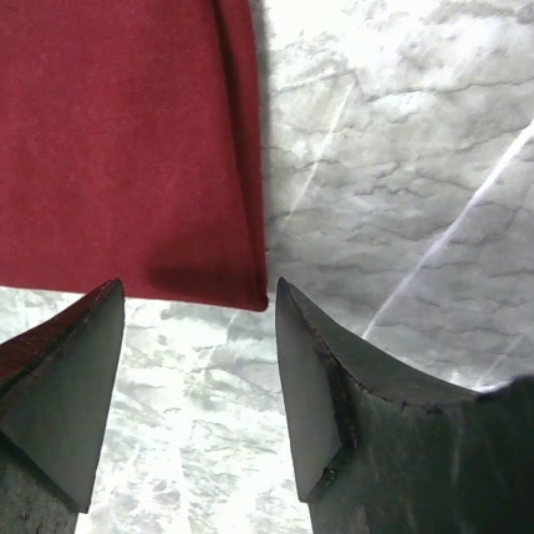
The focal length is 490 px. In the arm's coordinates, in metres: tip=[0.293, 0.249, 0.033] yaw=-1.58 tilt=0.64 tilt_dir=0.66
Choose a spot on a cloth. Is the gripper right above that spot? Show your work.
Cloth: pixel (32, 107)
Spot straight below the gripper: (218, 273)
Offset right in the image ~ -0.063 m
Offset up in the image ~ 0.051 m
Image right, in the arm's axes = (cos(yaw), sin(yaw)) = (cos(-1.58), sin(-1.58)) = (-0.009, -1.000)
Image up, in the arm's axes = (-sin(yaw), cos(yaw)) = (1.000, -0.009)
Move = offset right * image right + offset up * image up = -0.063 * (-0.009, -1.000) + 0.051 * (1.000, -0.009) = (0.052, 0.063) m
Goal = tip + move = (0.293, 0.249) + (0.052, 0.063) = (0.345, 0.312) m
Length of the move = sqrt(0.052**2 + 0.063**2) = 0.082 m
Lined up (within 0.02 m)? 0.082 >= 0.02, so no
